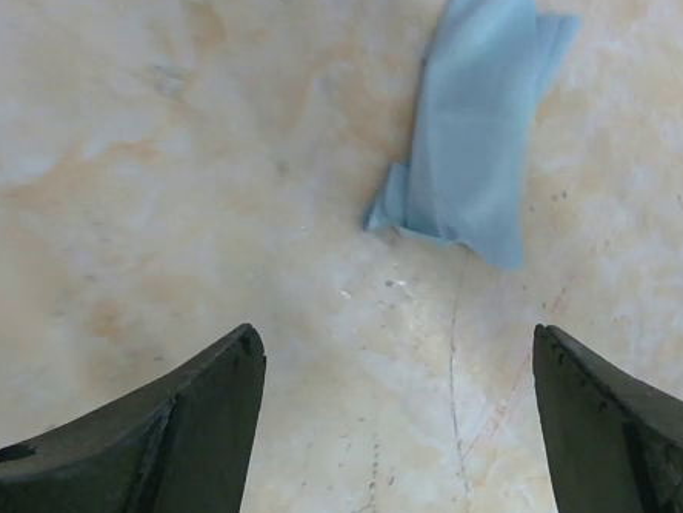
**Where along the depth axis is the crumpled light-blue cloth near 473,117, counting from the camera in centimeters? Number only.**
24.3

**Farther one, the spot at 657,473 or the spot at 414,425?**
spot at 414,425

**What's the camera depth reading for the spot at 305,77 in centimeters? Number only.**
23.5

